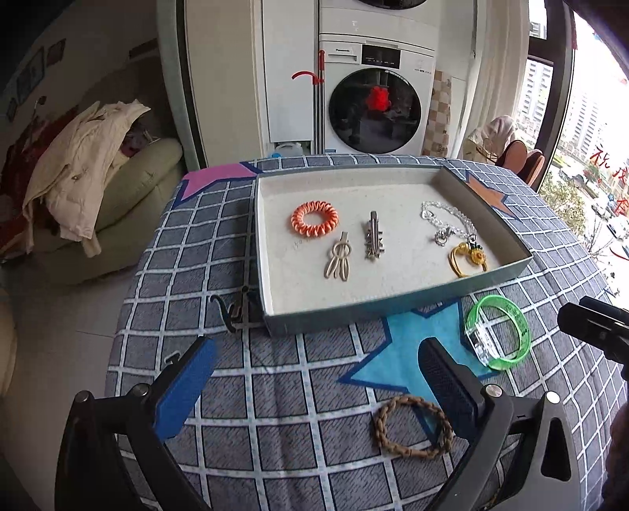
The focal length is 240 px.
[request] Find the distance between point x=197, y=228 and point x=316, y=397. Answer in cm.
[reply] Roughly 24.6cm.
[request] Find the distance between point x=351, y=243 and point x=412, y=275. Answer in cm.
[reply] Roughly 7.1cm.
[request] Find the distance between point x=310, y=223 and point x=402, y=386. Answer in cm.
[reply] Roughly 19.4cm.
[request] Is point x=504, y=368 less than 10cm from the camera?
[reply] Nope.
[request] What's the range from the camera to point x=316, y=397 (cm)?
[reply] Roughly 15.3cm.
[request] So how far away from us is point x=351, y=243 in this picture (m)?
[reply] Roughly 0.250m.
